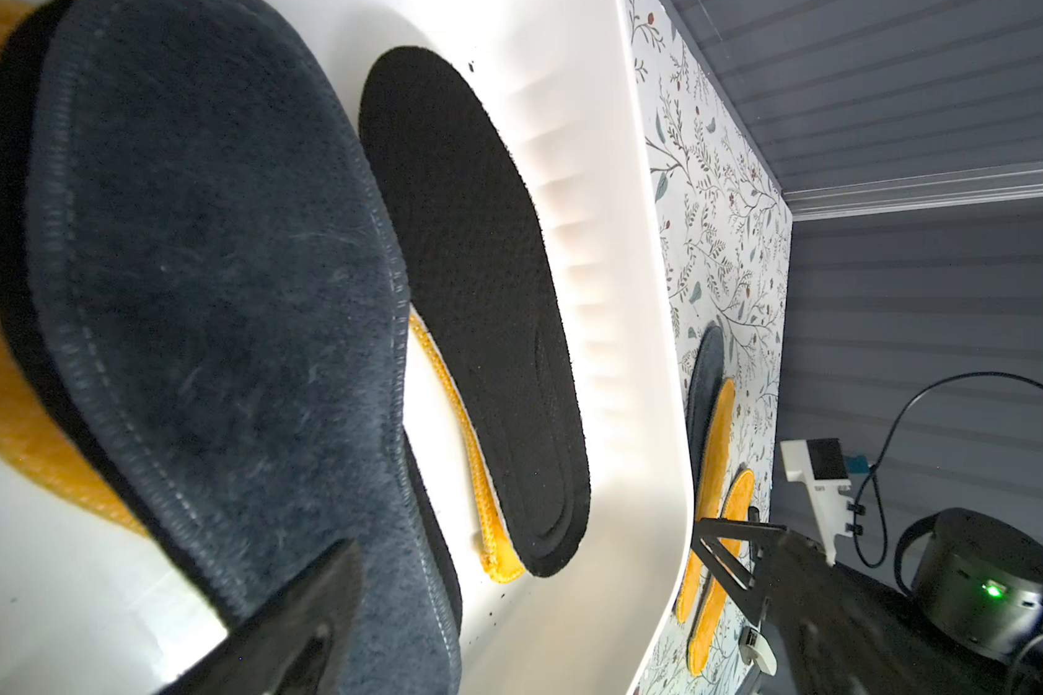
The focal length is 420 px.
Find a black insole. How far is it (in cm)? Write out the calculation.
Location: (451, 185)
Endpoints: (407, 47), (571, 557)
Span in the image = sqrt((571 - 407)^2 + (557 - 47)^2) = 536 px
Actual span: about 23.4 cm
Depth = focal length * actual span / span in the image = 420 * 23.4 / 536 = 18.3 cm
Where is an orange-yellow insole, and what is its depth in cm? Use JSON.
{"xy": [745, 484], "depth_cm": 55.7}
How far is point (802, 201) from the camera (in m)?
0.738
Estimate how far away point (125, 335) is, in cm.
9.7
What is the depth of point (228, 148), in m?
0.112
